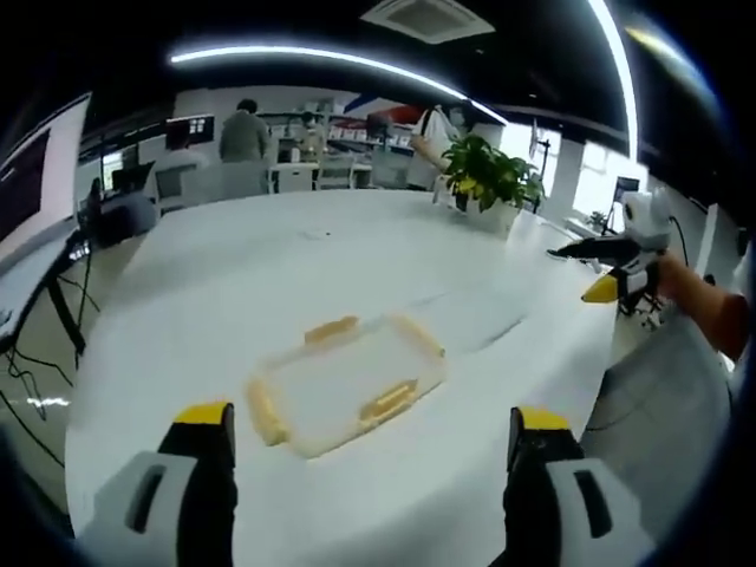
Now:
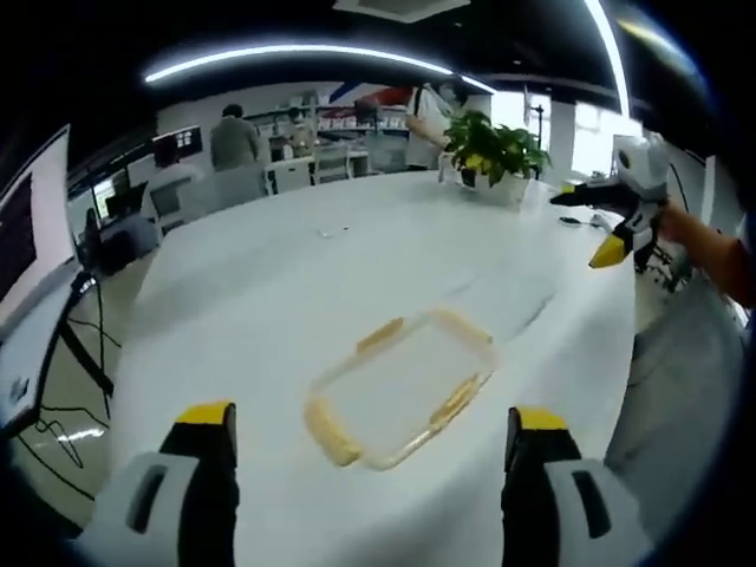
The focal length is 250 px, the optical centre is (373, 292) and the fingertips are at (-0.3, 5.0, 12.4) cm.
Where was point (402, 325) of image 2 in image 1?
[356, 323]
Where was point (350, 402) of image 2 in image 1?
[291, 388]
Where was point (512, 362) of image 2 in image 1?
[464, 375]
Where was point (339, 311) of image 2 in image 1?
[303, 304]
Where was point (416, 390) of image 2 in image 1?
[356, 387]
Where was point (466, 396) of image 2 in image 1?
[402, 399]
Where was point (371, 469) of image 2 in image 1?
[297, 454]
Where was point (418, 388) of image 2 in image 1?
[359, 385]
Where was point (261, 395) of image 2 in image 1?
[212, 371]
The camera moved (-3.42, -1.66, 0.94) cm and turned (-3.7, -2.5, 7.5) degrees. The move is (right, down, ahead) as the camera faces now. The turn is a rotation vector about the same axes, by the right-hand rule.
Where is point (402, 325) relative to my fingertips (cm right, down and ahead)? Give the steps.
Same point in image 1: (356, 323)
Lens distortion: small
Without the rotation = (356, 323) rotated by (3.7, 2.5, -7.5) degrees = (370, 308)
Shift in x = 370 − 402 = -32 px
Pixels from centre = 370 − 373 = -3 px
Depth = (focal length × move right − pixels from centre × move ahead) ÷ shift = (250 × (-3.42) − (-3) × 0.94) ÷ (-32) = (-855 − (-2.82)) ÷ (-32) = -852.18 ÷ (-32) = 26.6 cm
Right of the camera = (x − centre x) × depth ÷ focal length = (402 − 373) × 26.6 ÷ 250 = 3.1 cm
Down from the camera = (y − centre y) × depth ÷ focal length = (325 − 292) × 26.6 ÷ 250 = 3.5 cm
Offset = (right, down, depth) − fingertips = (3.1, 3.5, 26.6) − (-0.3, 5.0, 12.4) = (3.4, -1.5, 14.2) cm
Between the fingers? no
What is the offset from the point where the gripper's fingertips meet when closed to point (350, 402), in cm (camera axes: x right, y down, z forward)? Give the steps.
Same point in image 1: (291, 388)
Lens distortion: too large to triangulate
Depth ≈ 21.0 cm
Right of the camera ≈ -2.1 cm
Down from the camera ≈ 10.0 cm
Offset = (right, down, depth) − fingertips = (-2.1, 10.0, 21.0) − (-0.3, 5.0, 12.4) = (-1.8, 5.0, 8.6) cm
Between the fingers? no
